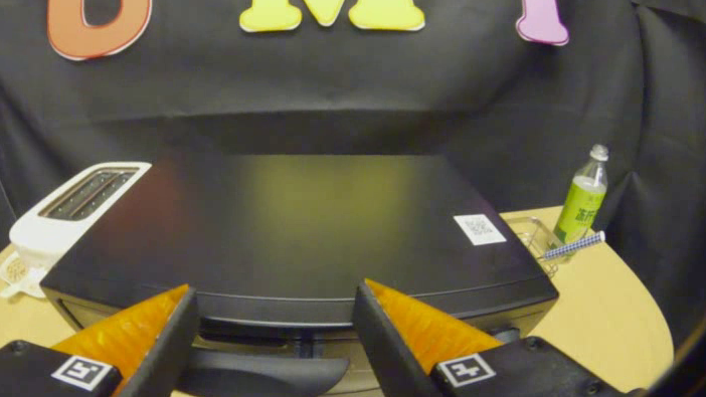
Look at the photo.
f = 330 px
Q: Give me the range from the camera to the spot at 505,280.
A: Around 0.176 metres.
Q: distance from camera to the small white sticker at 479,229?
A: Around 0.220 metres.
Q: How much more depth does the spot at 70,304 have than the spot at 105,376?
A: Around 0.078 metres.
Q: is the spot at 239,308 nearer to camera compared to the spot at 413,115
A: Yes.
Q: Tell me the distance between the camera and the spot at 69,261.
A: Around 0.147 metres.
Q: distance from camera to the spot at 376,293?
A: Around 0.144 metres.
